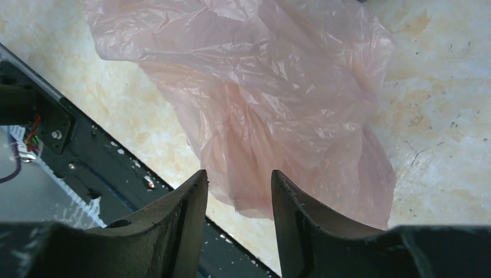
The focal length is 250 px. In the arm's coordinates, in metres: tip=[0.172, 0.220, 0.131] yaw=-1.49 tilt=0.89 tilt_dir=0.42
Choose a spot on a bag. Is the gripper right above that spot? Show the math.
Bag: at (261, 99)
Spot straight below the gripper: (253, 169)
Gap right in the image ≈ 0.003 m
Gap up in the image ≈ 0.048 m
Image right, in the arm's axes = (cos(yaw), sin(yaw)) = (cos(-1.49), sin(-1.49)) = (0.081, -0.997)
Image up, in the arm's axes = (-sin(yaw), cos(yaw)) = (0.997, 0.081)
Move = gap right · image right + gap up · image up = 0.003 · (0.081, -0.997) + 0.048 · (0.997, 0.081) = (0.048, 0.001) m
Target = tip + move = (0.172, 0.220) + (0.048, 0.001) = (0.220, 0.221) m
Length of the move = √(0.048² + 0.001²) = 0.048 m
Lined up (within 0.02 m)? 0.048 ≥ 0.02, so no
